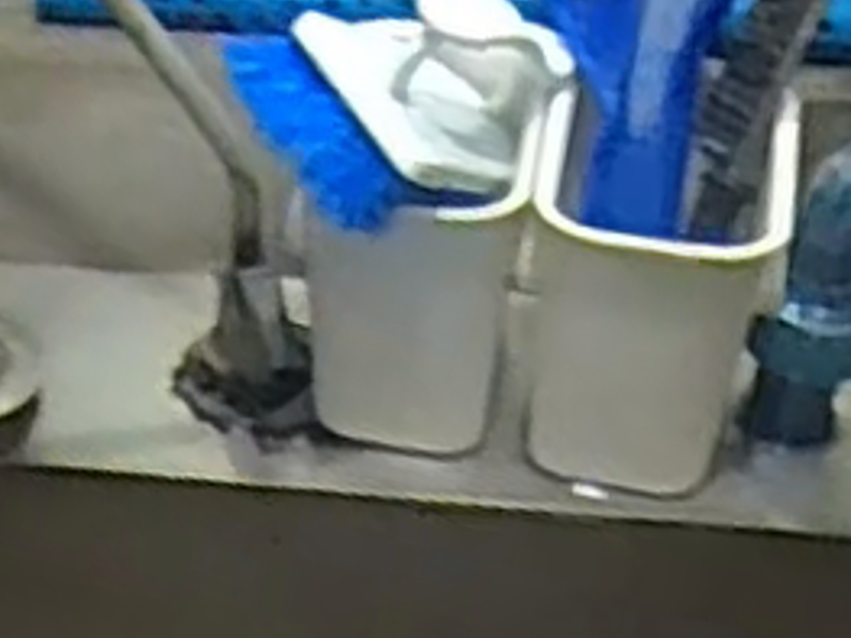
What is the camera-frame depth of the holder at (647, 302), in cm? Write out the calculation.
Edge pixels: (572, 90), (559, 478)
Real size parallel to the image plane ≈ 12.1 cm
Size in the image = √((572 - 559)² + (478 - 90)²) = 388 px
Focal length ≈ 1960 px
Distance from the camera = focal length · real size / size in the image = 1960 · 12.1 / 388 = 61.1 cm
